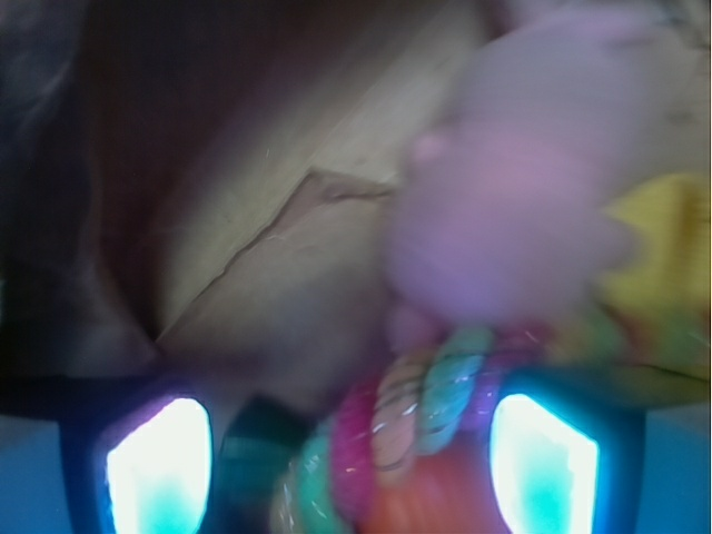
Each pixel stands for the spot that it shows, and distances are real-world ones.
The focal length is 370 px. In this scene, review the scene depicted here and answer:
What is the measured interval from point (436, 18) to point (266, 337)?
9.2 centimetres

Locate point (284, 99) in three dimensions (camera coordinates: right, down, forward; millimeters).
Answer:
(-13, -42, 88)

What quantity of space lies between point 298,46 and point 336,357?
3.09 inches

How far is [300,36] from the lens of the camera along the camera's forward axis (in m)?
0.085

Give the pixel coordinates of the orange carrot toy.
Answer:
(429, 506)

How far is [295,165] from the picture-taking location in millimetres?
91

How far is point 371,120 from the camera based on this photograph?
9.0cm

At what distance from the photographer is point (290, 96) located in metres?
0.088

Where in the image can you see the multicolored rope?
(418, 418)

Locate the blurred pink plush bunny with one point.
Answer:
[517,207]

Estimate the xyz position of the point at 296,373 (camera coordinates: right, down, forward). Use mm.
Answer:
(-11, 27, 99)

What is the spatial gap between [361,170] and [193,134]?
4.1cm

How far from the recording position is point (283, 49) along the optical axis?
8.5 centimetres

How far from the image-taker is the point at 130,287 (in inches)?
3.58

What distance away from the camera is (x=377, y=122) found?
90 millimetres

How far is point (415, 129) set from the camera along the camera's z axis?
9.0 cm

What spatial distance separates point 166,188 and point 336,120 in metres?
0.045
